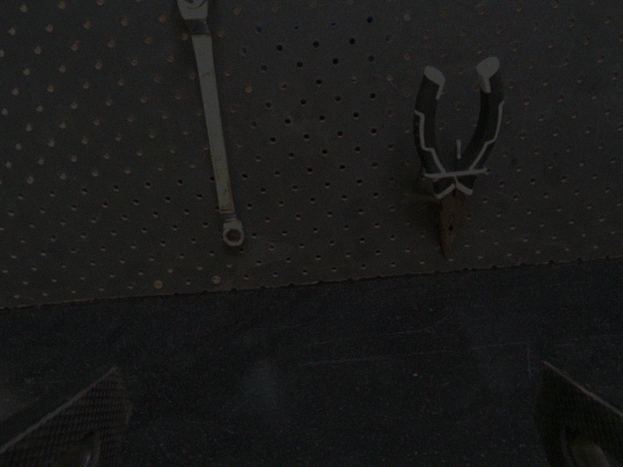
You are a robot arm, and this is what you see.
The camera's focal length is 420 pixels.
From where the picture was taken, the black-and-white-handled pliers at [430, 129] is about 279 mm away.
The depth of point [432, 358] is 292 mm.
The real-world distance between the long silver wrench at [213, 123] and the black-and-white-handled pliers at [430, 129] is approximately 157 mm.
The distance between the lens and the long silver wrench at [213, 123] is 315 mm.
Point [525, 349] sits 290 mm from the camera.
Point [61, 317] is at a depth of 371 mm.
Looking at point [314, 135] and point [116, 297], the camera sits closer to point [314, 135].
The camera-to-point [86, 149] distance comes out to 328 mm.
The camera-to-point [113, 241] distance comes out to 362 mm.
